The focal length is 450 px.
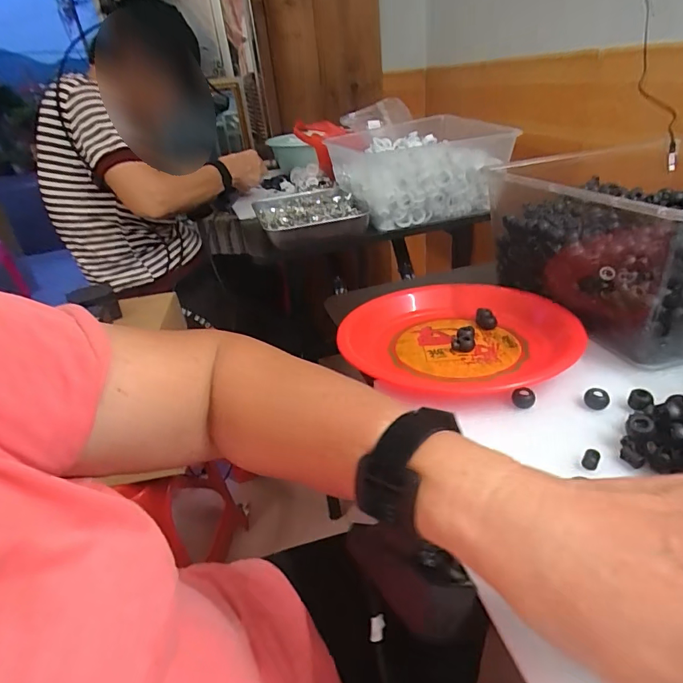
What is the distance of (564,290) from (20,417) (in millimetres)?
483

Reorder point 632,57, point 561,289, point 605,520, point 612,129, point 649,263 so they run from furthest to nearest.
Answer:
1. point 612,129
2. point 632,57
3. point 561,289
4. point 649,263
5. point 605,520

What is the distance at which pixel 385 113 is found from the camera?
104.1 cm

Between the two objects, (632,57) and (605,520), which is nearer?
(605,520)

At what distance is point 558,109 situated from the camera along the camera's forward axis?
114.9 cm

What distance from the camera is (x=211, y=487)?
1172 mm

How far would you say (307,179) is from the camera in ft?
3.733

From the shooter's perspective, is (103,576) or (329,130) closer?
(103,576)

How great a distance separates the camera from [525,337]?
465mm

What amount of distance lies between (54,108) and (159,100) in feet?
0.673

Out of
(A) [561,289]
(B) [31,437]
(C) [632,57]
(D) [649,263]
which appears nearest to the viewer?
(B) [31,437]

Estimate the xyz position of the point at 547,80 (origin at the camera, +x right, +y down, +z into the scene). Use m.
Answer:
(0.492, -0.623, 1.074)

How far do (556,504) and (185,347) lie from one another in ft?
0.756

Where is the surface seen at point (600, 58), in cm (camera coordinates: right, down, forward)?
(54.1, -59.0, 93.6)

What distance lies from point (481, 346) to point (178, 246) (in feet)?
2.621

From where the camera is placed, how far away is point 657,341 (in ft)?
1.270

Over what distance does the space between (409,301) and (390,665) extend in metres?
0.527

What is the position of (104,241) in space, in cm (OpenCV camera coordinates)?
(-50.6, -21.3, 95.9)

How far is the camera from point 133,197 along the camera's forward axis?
0.835 metres

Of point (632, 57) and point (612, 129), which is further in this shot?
point (612, 129)

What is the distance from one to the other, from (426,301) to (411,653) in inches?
19.98

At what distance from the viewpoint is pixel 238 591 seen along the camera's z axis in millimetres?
427

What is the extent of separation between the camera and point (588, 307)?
466 millimetres
